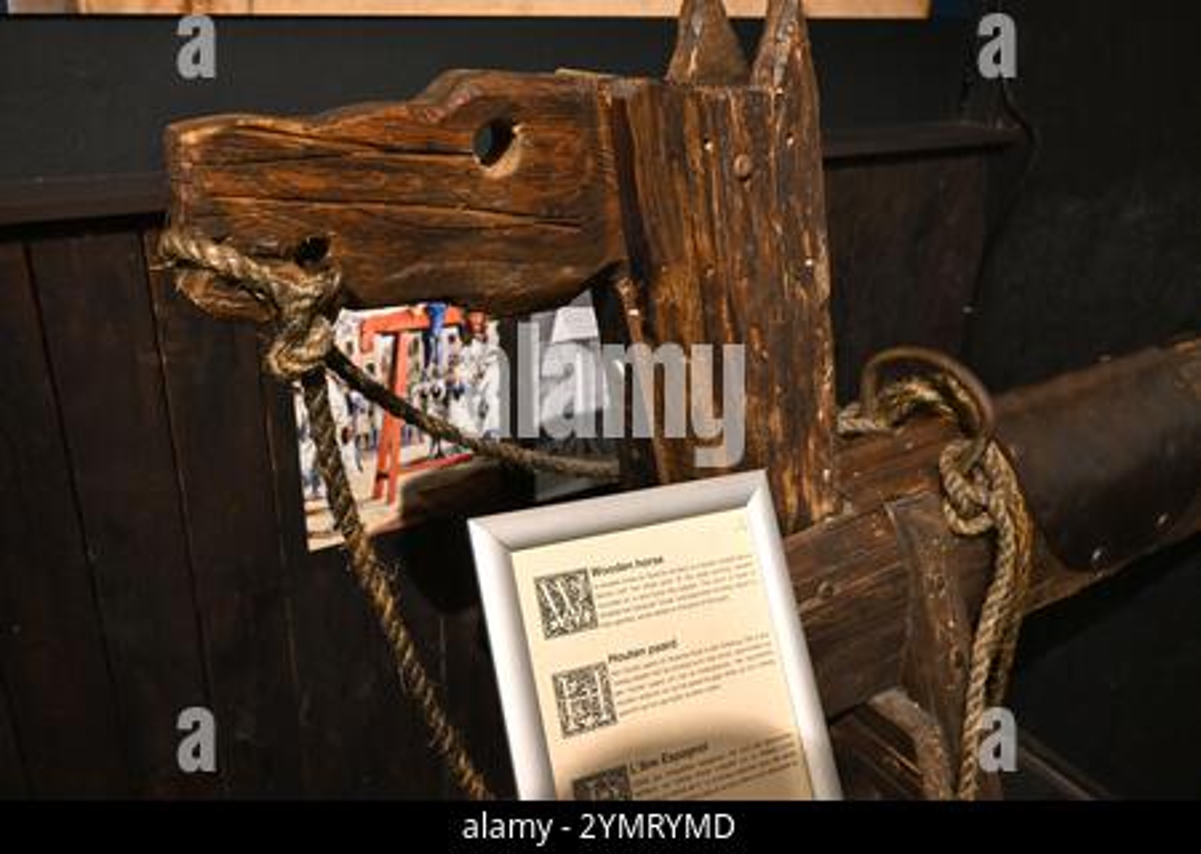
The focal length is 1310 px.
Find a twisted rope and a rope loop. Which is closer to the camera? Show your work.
Twisted rope: pixel (310, 369), depth ≈ 99.6 cm
Rope loop: pixel (967, 513), depth ≈ 132.1 cm
Depths: 99.6 < 132.1
Closer: twisted rope
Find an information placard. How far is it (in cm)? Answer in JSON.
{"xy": [652, 647], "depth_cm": 108.8}
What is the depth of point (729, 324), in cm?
115.5
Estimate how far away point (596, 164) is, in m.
1.112
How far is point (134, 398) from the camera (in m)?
1.530
